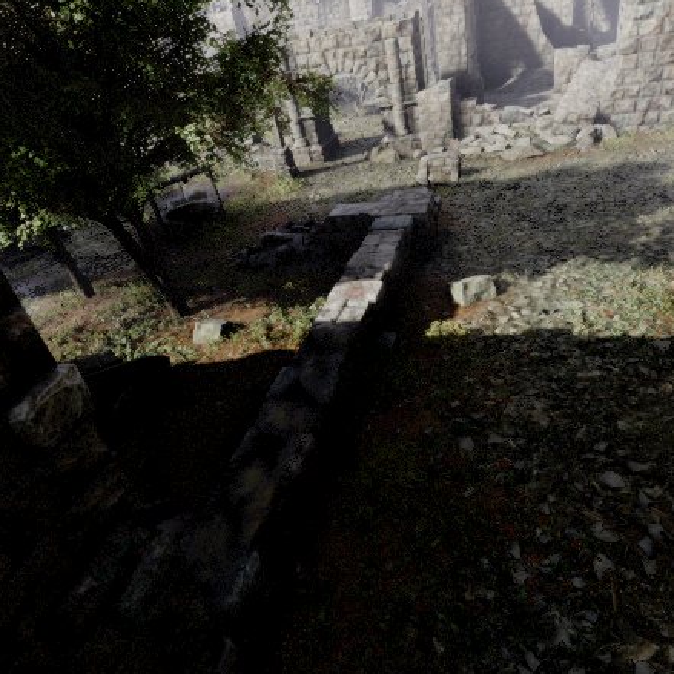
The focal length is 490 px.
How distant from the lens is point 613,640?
4149 millimetres

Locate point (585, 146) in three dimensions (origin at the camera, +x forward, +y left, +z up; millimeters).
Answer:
(15878, -8472, 6536)

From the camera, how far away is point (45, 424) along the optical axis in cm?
236

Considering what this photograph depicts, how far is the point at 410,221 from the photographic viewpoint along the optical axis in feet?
33.6

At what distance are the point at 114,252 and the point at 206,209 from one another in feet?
10.6

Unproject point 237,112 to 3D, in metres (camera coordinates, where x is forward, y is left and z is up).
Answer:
(6.94, 1.42, 3.23)

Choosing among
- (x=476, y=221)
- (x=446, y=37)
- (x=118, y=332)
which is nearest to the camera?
(x=118, y=332)

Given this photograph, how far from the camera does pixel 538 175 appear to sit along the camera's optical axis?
1459 cm

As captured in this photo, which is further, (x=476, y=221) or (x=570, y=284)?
(x=476, y=221)

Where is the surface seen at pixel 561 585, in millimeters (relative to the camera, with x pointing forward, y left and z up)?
(4588, -2091, -2290)

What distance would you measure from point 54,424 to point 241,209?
1559cm

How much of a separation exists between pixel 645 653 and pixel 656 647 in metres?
0.11

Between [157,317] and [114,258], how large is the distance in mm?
5224

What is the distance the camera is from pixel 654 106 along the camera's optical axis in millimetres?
15972

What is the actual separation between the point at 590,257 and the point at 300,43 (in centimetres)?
1498

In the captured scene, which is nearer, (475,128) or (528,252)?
(528,252)

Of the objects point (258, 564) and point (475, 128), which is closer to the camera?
point (258, 564)

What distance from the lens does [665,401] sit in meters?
6.16

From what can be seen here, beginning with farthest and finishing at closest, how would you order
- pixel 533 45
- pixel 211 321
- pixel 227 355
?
pixel 533 45, pixel 211 321, pixel 227 355

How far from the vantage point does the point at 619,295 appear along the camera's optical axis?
8.23 metres

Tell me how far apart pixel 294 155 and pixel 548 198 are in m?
12.1

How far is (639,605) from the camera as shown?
4316mm

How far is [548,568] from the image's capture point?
4739 millimetres
